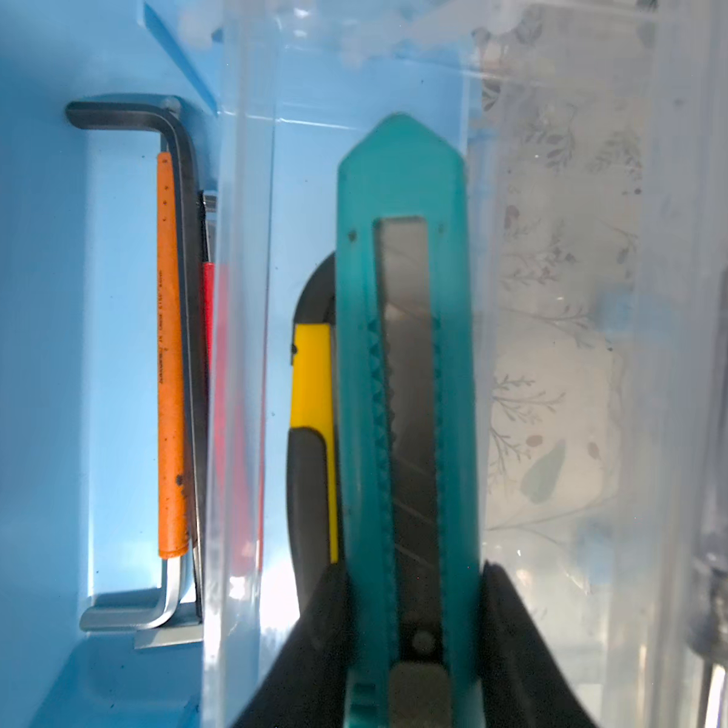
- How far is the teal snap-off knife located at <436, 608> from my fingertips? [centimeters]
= 1.9
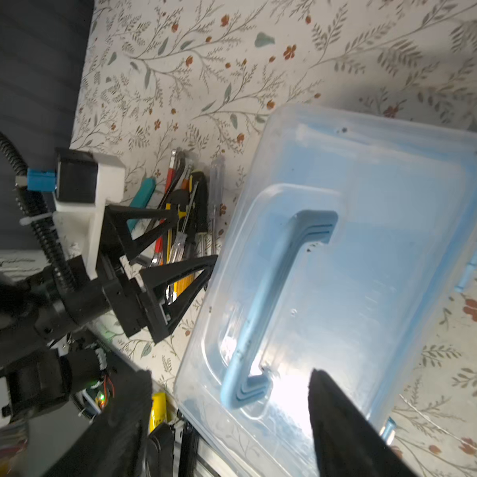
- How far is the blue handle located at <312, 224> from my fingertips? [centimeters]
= 8.5
